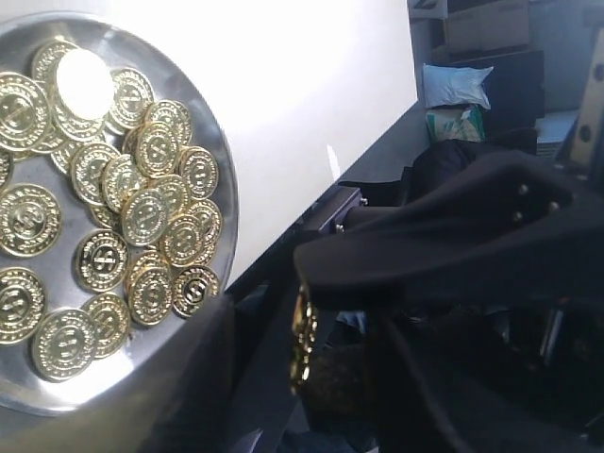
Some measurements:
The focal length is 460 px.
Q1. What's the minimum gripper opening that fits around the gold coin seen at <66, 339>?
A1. approx. 0.033 m

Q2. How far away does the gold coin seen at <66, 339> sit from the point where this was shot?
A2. approx. 0.233 m

